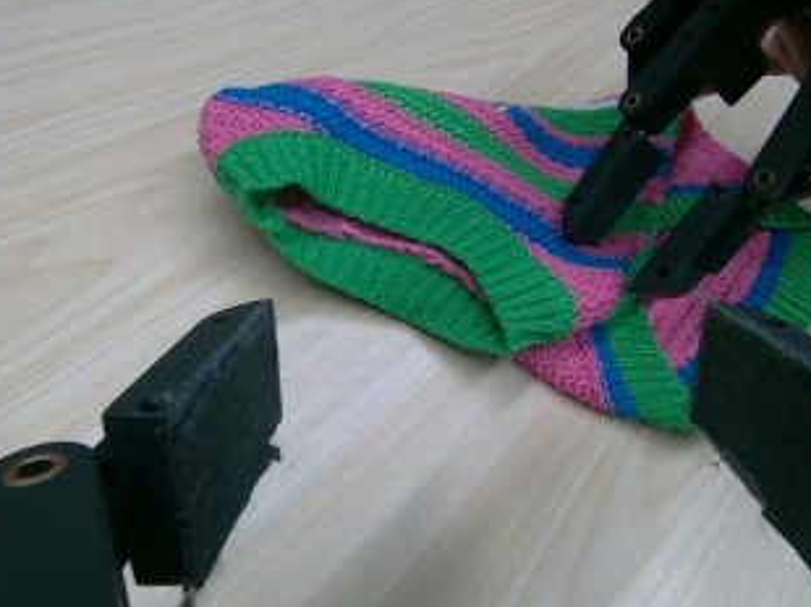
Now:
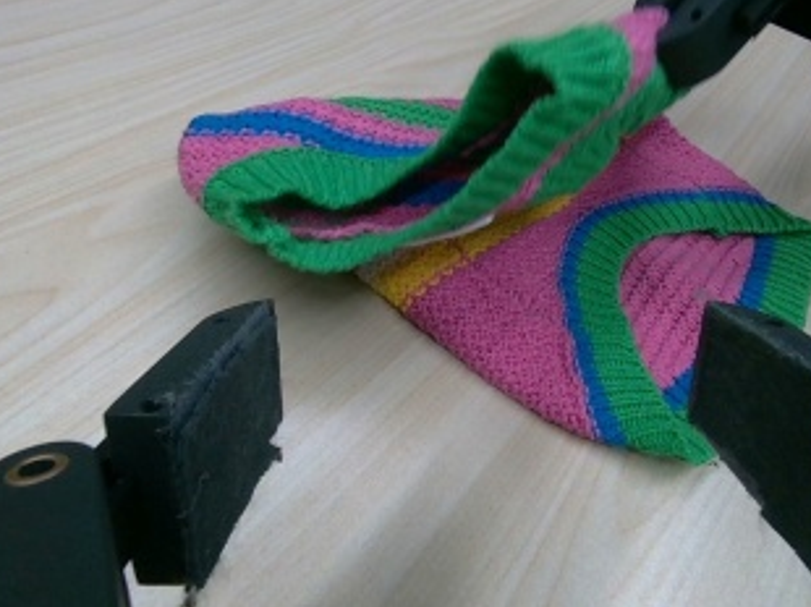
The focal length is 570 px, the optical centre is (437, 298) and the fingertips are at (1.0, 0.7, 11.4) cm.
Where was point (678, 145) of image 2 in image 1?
[700, 140]
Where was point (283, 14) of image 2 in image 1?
[323, 13]
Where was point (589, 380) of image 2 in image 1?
[603, 356]
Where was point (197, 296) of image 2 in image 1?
[241, 272]
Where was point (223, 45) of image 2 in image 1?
[266, 41]
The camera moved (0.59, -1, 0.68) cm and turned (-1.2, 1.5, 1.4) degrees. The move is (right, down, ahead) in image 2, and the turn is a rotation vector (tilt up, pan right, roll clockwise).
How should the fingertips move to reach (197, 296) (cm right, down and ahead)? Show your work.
Match in image 1: (241, 272)
Lens distortion: small
Without the rotation = (241, 272) rotated by (1.2, -1.5, -1.4) degrees = (223, 265)
Disparity in y = 265 - 296 = -31 px
Pixels from centre = 265 - 298 = -33 px
Depth = (focal length * move down - pixels from centre * move ahead) / disparity = (570 * (-1) - (-33) * 0.68) / (-31) = (-570 - (-22.44)) / (-31) = -547.56 / (-31) = 17.7 cm
Right of the camera = (x - centre x) * depth / focal length = (197 - 437) * 17.7 / 570 = -7.5 cm
Down from the camera = (y - centre y) * depth / focal length = (296 - 298) * 17.7 / 570 = -0.1 cm
Offset = (right, down, depth) - fingertips = (-7.5, -0.1, 17.7) - (1.0, 0.7, 11.4) = (-8.5, -0.8, 6.3) cm
If I closed now, would that point be between the fingertips? no
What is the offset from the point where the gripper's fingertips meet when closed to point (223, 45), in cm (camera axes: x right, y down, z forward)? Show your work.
Match in image 1: (266, 41)
Lens distortion: small
Without the rotation = (266, 41) rotated by (1.2, -1.5, -1.4) degrees = (241, 29)
Disparity in x = 241 - 223 = 18 px
Pixels from centre = 241 - 437 = -196 px
Depth = (focal length * move right - pixels from centre * move ahead) / disparity = (570 * 0.59 - (-196) * 0.68) / 18 = (336.3 - (-133.28)) / 18 = 469.58 / 18 = 26.1 cm
Right of the camera ~ -9.9 cm
Down from the camera ~ -11.7 cm
Offset = (right, down, depth) - fingertips = (-9.9, -11.7, 26.1) - (1.0, 0.7, 11.4) = (-10.9, -12.4, 14.7) cm
If I closed now, would that point be between the fingertips? no
